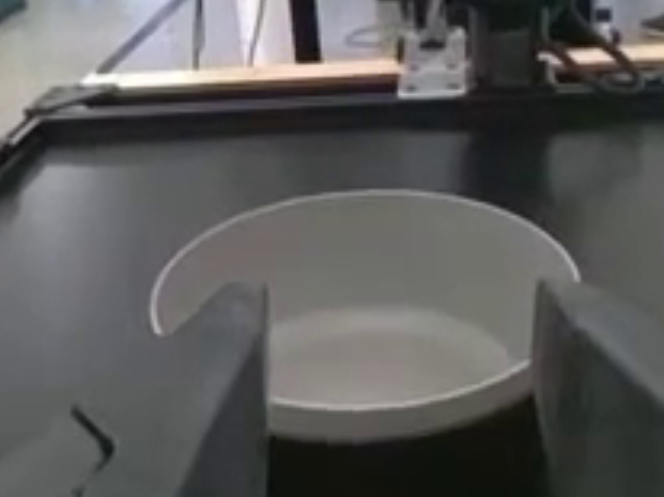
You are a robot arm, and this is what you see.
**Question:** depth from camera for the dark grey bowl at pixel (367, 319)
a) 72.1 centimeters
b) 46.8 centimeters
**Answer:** b)

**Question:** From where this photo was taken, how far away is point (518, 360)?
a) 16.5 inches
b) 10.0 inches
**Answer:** a)

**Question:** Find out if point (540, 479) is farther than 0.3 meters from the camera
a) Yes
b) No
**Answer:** a)

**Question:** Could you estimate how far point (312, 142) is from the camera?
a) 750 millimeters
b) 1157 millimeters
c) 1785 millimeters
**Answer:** a)

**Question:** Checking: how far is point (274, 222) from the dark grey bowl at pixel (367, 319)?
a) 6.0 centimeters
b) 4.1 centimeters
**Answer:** a)

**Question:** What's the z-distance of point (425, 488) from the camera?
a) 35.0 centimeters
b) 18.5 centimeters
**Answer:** a)

